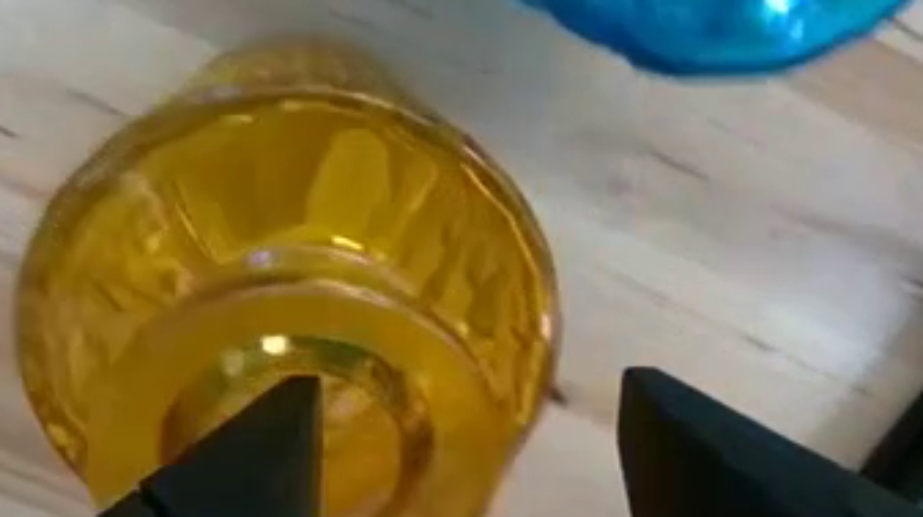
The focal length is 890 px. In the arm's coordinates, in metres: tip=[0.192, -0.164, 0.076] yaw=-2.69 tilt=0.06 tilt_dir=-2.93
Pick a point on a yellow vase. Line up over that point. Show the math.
Yellow vase: pixel (291, 233)
Spot straight below the gripper: (467, 383)
Error right in the picture: about -0.022 m
Error up in the picture: about 0.019 m
Picture right, in the arm's axes = (cos(yaw), sin(yaw)) = (cos(-2.69), sin(-2.69)) = (-0.900, -0.436)
Picture up, in the arm's axes = (-sin(yaw), cos(yaw)) = (0.436, -0.900)
Move = error right * picture right + error up * picture up = -0.022 * (-0.900, -0.436) + 0.019 * (0.436, -0.900) = (0.028, -0.008) m
New position = tip + move = (0.192, -0.164) + (0.028, -0.008) = (0.220, -0.172) m
Length of the move = sqrt(0.028^2 + (-0.008)^2) = 0.029 m
Lined up before the move (within 0.02 m)? 0.029 >= 0.02, so no
